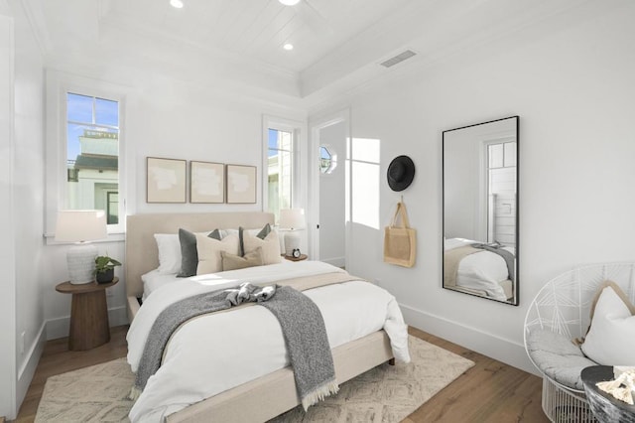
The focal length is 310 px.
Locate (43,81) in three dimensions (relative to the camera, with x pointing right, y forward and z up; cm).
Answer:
(-254, 288, 120)

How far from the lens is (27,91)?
2244mm

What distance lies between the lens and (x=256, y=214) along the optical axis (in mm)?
4059

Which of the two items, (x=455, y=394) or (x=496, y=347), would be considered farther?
(x=496, y=347)

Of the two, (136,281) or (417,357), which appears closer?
(417,357)

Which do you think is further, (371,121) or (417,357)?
(371,121)

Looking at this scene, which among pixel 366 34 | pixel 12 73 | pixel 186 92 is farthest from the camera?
pixel 186 92

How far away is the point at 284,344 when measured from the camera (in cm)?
176

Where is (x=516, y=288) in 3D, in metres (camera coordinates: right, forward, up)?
(1.57, 2.46, -0.61)

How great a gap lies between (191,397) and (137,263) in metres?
2.14

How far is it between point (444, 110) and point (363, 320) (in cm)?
210

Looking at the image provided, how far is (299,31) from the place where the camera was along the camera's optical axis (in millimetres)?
3047

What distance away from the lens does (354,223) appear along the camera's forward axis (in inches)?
157

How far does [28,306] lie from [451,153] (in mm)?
3660

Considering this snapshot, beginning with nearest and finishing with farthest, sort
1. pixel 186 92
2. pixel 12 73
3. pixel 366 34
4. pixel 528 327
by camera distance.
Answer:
pixel 12 73, pixel 528 327, pixel 366 34, pixel 186 92

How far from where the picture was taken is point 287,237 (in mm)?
4215

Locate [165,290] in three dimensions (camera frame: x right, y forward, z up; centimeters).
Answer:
(-109, 222, -56)

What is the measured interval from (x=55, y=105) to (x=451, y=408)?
414 centimetres

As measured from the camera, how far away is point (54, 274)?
2.96m

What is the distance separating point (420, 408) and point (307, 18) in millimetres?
2518

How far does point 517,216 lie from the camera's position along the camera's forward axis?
2.45m

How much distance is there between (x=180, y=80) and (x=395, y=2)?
94.1 inches

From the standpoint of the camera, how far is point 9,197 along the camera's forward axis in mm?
1826
